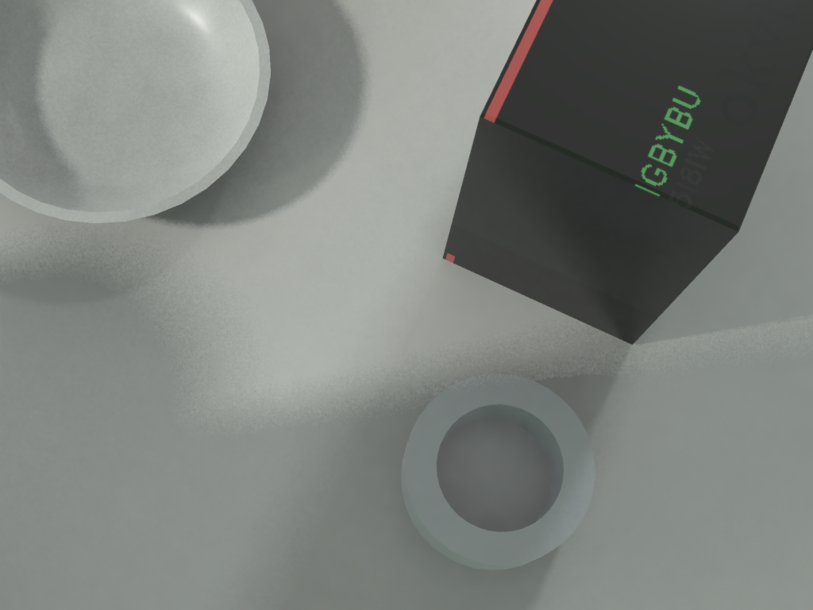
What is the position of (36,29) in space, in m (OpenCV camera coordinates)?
(-0.105, -0.078, 0.351)

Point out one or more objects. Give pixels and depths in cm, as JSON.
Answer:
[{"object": "bowl", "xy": [125, 102], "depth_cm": 34.8}]

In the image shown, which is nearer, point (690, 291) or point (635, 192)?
point (635, 192)

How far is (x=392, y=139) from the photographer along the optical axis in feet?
1.16

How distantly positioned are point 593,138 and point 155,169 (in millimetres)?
140

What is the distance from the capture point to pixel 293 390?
332mm

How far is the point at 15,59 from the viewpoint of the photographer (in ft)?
1.14

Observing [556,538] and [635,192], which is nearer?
[635,192]

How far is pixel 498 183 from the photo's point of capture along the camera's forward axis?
0.919ft

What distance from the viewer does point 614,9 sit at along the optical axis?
261mm

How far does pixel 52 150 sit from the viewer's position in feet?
1.12

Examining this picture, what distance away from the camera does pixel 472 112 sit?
357mm

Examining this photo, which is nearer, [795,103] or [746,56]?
[746,56]

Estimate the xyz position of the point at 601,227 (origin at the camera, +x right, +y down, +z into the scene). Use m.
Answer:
(0.044, -0.017, 0.278)

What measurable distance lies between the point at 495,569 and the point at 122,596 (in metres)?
0.10

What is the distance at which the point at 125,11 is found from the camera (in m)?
0.35

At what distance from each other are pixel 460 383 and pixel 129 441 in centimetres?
8.9

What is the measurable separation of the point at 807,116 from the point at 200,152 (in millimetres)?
175
